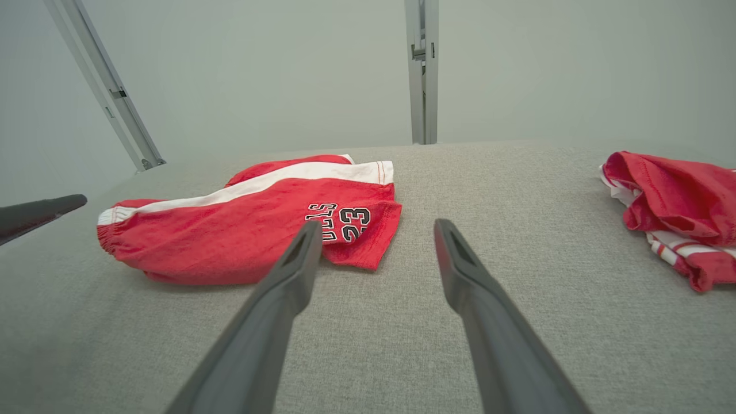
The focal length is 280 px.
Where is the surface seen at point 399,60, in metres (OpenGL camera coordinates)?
(0.082, 0.385, -0.744)

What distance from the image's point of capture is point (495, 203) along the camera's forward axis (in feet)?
1.028

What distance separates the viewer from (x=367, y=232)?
0.279 meters

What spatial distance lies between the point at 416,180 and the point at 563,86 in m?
0.584

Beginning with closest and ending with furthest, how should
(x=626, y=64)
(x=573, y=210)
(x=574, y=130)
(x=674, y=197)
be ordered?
(x=674, y=197)
(x=573, y=210)
(x=626, y=64)
(x=574, y=130)

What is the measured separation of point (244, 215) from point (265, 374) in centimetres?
23.0

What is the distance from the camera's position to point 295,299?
0.081m

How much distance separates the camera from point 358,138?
2.912 ft

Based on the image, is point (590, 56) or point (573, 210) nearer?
point (573, 210)

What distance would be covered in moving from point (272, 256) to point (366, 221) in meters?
0.092

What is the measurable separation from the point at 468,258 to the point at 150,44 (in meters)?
1.170

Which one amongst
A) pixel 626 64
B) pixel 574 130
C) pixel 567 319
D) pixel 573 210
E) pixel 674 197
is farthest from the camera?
pixel 574 130

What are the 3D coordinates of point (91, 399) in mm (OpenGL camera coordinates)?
(-222, -154, -212)

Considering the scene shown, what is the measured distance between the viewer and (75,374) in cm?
22.8

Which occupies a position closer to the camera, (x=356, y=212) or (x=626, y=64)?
(x=356, y=212)

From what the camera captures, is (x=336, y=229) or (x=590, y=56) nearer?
(x=336, y=229)

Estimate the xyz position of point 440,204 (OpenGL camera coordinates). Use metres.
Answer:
(0.082, 0.002, -0.323)

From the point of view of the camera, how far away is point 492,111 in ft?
2.492

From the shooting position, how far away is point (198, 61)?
2.806ft

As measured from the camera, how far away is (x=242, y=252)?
0.814 ft

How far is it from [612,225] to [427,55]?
617 millimetres

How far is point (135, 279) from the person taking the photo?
29.3cm

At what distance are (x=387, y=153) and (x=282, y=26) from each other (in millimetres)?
551
